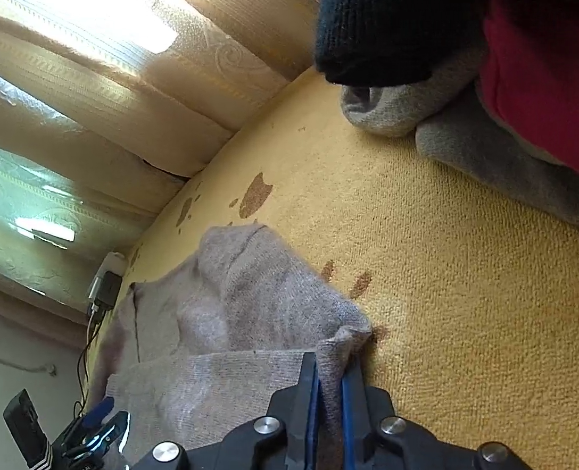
Work out how far point (446, 454) is from the camera's viewpoint. Answer: about 2.4 inches
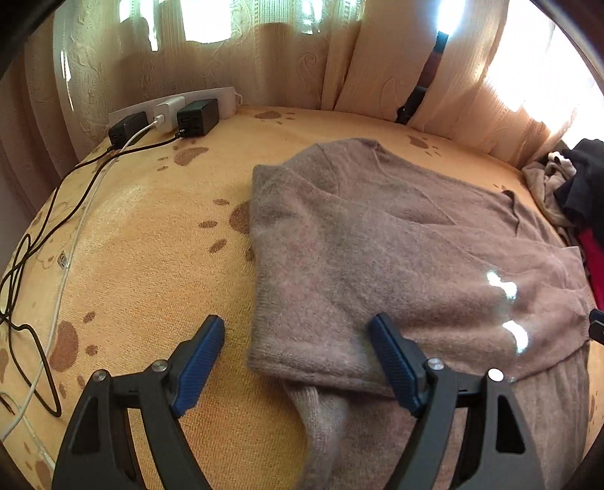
Work out how far point (357, 174) is from the camera's viewpoint. Answer: about 7.7 inches
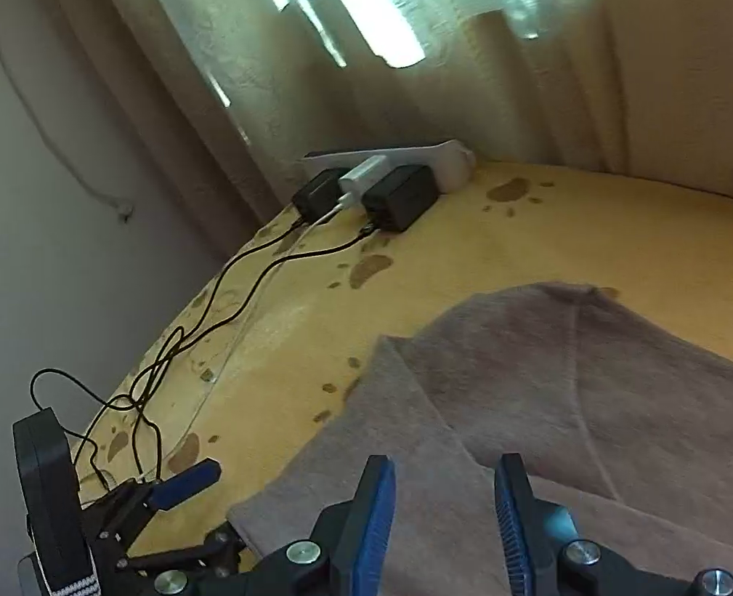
Work out how far point (661, 355) is from the camera's viewpoint. Answer: about 8.0 inches
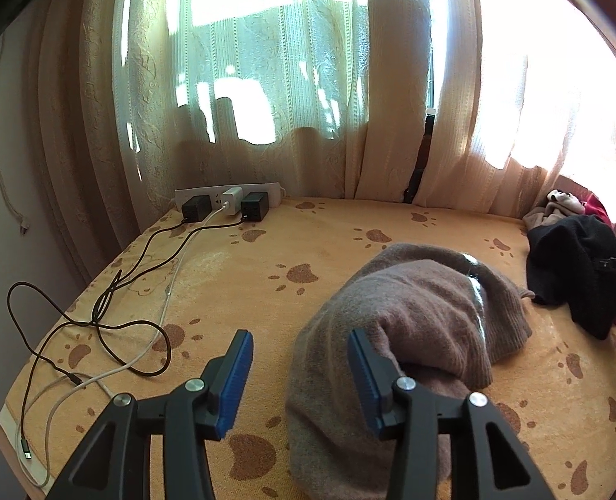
Work out how far point (121, 241) is from the camera's viewpoint. Answer: about 24.9 inches
